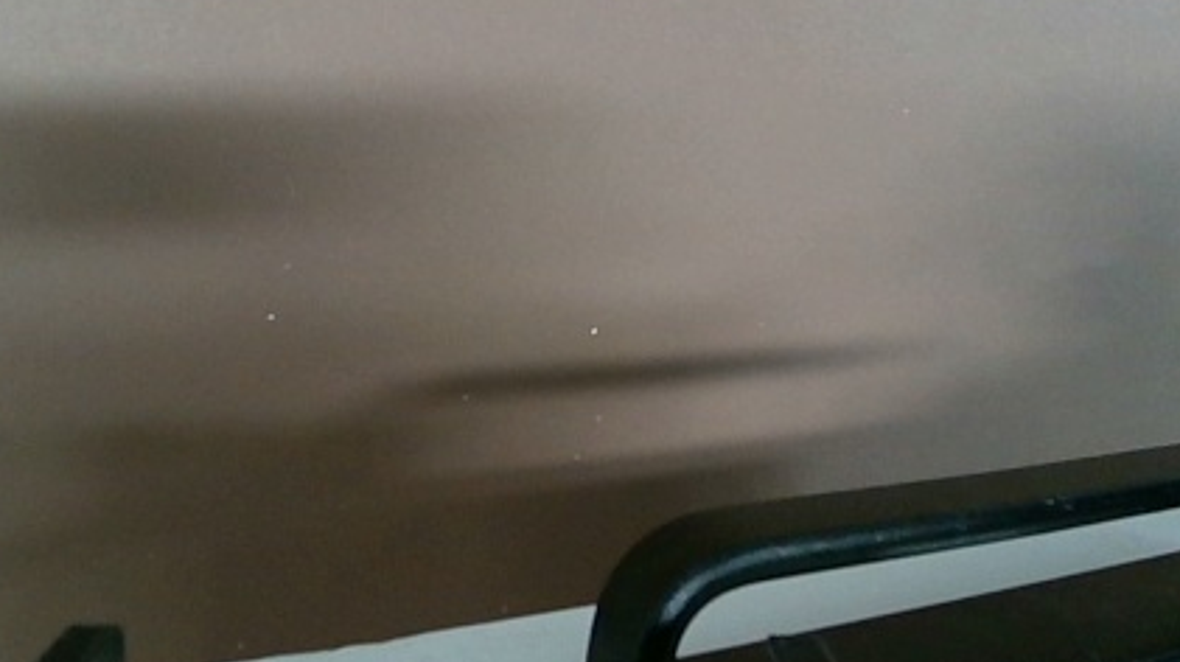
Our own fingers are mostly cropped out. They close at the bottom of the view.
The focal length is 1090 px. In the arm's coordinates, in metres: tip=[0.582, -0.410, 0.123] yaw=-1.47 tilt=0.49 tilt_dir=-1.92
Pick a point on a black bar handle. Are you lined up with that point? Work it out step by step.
Black bar handle: pixel (696, 556)
Spot straight below the gripper: (246, 352)
Offset right in the image ≈ 0.033 m
Offset up in the image ≈ 0.017 m (as if seen from straight overhead; perspective puts the point's pixel below the landing spot)
Image right, in the arm's axes = (cos(yaw), sin(yaw)) = (cos(-1.47), sin(-1.47)) = (0.101, -0.995)
Image up, in the arm's axes = (-sin(yaw), cos(yaw)) = (0.995, 0.101)
Move = offset right * image right + offset up * image up = 0.033 * (0.101, -0.995) + 0.017 * (0.995, 0.101) = (0.020, -0.031) m
Target = tip + move = (0.582, -0.410) + (0.020, -0.031) = (0.602, -0.441) m
Length of the move = sqrt(0.020^2 + (-0.031)^2) = 0.037 m
Lined up (within 0.02 m)? 0.037 >= 0.02, so no
